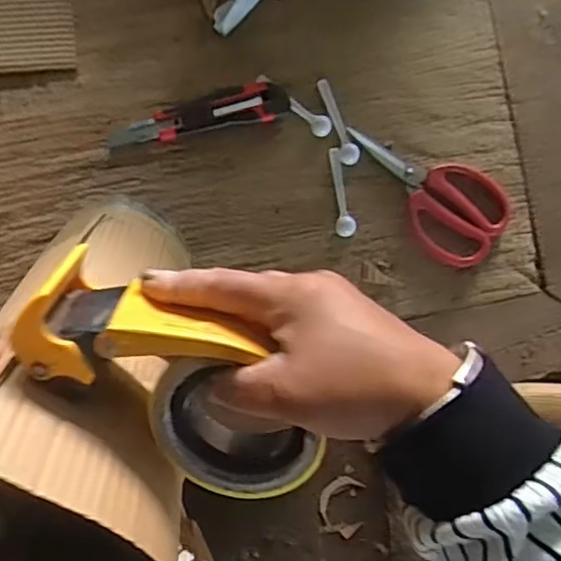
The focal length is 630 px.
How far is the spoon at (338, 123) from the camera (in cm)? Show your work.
Edges: (326, 78), (353, 165)
Actual span across the view ≈ 9.5 cm
Apparent span = sqrt((353 - 326)^2 + (165 - 78)^2) = 91 px
Distance = focal length * actual span / apparent span = 630 * 9.5 / 91 = 65.8 cm
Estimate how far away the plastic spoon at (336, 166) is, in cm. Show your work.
Edges: (337, 147), (346, 238)
Actual span across the view ≈ 9.6 cm
Apparent span = sqrt((346 - 337)^2 + (238 - 147)^2) = 91 px
Distance = focal length * actual span / apparent span = 630 * 9.6 / 91 = 66.5 cm
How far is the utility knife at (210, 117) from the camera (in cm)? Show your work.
Edges: (108, 138), (291, 102)
Actual span across the view ≈ 19.1 cm
Apparent span = sqrt((291 - 108)^2 + (138 - 102)^2) = 187 px
Distance = focal length * actual span / apparent span = 630 * 19.1 / 187 = 64.3 cm
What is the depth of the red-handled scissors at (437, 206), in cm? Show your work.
Edges: (356, 128), (449, 266)
Actual span across the view ≈ 17.4 cm
Apparent span = sqrt((449 - 356)^2 + (266 - 128)^2) = 166 px
Distance = focal length * actual span / apparent span = 630 * 17.4 / 166 = 66.0 cm
